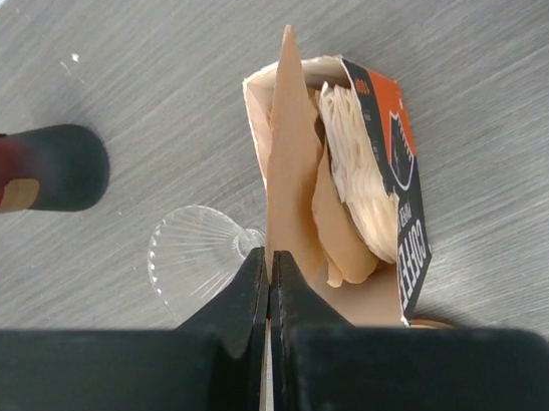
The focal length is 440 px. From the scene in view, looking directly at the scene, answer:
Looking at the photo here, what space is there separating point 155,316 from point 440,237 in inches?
11.19

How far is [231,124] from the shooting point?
0.372 m

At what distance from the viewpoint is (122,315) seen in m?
0.454

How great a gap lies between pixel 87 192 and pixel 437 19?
34.2cm

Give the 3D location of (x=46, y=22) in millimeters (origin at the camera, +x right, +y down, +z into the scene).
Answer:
(-234, -188, 445)

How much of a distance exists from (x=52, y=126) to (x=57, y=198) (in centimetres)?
7.6

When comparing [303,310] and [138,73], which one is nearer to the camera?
[303,310]

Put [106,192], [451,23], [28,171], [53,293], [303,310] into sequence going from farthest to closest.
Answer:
[53,293] > [106,192] > [28,171] > [451,23] > [303,310]

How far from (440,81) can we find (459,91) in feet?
0.048

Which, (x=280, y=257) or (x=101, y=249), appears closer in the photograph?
(x=280, y=257)

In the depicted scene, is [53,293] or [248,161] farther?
[53,293]

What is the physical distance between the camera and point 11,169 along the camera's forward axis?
1.154 feet

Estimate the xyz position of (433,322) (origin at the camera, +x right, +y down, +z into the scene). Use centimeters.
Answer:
(11.7, 8.6, 31.9)

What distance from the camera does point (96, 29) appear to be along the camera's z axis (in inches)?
16.49

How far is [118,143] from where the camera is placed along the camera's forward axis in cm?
42.6

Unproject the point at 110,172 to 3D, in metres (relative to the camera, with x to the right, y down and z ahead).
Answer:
(-0.163, -0.033, 0.435)

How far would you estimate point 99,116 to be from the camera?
43.1 centimetres

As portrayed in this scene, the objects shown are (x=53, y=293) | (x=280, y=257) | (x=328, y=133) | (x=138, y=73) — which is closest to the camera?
(x=280, y=257)

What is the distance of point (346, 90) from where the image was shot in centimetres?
21.8

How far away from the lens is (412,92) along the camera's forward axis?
0.309 m

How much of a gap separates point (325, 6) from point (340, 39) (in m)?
0.028

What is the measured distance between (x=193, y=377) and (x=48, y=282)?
53.0 cm

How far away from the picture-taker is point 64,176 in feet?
1.297
